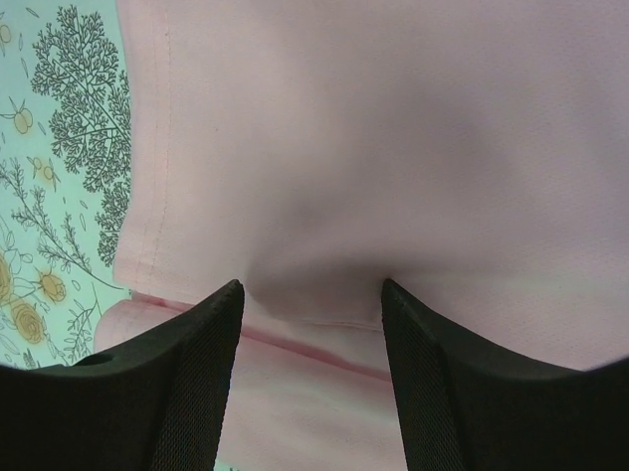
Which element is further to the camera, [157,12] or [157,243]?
[157,243]

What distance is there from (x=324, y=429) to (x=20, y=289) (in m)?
0.204

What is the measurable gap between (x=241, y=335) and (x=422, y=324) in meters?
0.106

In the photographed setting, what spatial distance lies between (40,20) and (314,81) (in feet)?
0.483

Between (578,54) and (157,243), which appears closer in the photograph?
(578,54)

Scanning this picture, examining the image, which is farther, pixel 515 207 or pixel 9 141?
pixel 9 141

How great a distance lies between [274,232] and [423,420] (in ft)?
0.306

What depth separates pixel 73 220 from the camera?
208 mm

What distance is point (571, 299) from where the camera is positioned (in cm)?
12.8

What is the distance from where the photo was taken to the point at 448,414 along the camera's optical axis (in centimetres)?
7.4

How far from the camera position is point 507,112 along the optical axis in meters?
0.124

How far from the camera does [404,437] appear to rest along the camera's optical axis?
4.35 inches

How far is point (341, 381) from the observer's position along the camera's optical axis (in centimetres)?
16.5

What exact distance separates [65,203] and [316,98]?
152 millimetres

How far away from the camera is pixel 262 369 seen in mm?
177

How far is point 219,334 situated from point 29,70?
18.4 centimetres

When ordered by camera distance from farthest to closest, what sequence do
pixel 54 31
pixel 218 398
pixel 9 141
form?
pixel 9 141
pixel 54 31
pixel 218 398

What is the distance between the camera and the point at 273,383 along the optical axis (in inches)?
6.94

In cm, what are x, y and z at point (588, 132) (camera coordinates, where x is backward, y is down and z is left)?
(-11.8, -3.1, -8.3)

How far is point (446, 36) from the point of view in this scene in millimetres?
126

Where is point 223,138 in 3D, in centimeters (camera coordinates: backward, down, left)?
(-16.2, -4.0, 3.8)

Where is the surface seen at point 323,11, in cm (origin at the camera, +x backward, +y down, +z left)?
(-13.8, -7.9, -0.3)

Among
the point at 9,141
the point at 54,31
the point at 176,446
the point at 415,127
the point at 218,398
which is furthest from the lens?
the point at 9,141
